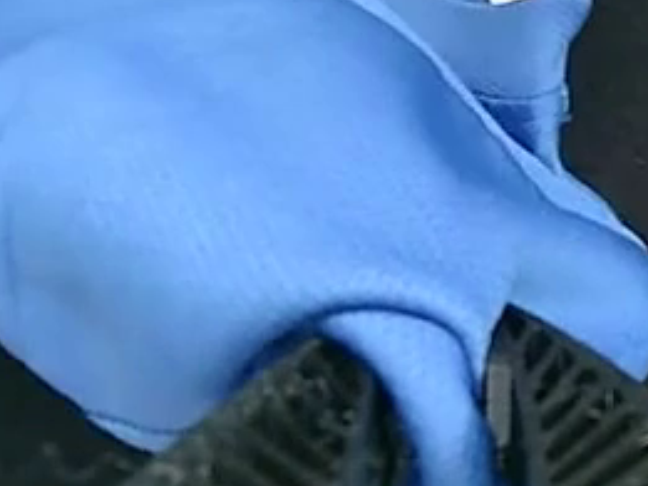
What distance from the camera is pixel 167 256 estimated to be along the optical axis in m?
0.126

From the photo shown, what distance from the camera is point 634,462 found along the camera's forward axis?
10.1cm

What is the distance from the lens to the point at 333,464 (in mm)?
107

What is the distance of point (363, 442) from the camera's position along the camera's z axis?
0.365 feet

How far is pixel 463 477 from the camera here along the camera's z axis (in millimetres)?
121

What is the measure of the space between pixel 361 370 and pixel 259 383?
0.039 ft

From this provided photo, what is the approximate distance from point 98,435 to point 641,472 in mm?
190

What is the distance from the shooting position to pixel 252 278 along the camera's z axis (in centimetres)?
12.3

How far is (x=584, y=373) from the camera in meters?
0.115

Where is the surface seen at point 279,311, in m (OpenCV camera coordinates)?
(-0.005, 0.007, 0.122)

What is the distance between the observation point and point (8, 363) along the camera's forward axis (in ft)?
0.888

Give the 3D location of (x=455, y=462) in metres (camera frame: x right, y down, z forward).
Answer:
(0.014, 0.023, 0.120)

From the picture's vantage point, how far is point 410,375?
0.120m

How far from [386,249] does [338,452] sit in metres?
0.026

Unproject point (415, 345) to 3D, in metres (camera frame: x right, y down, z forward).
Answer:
(0.010, 0.011, 0.121)
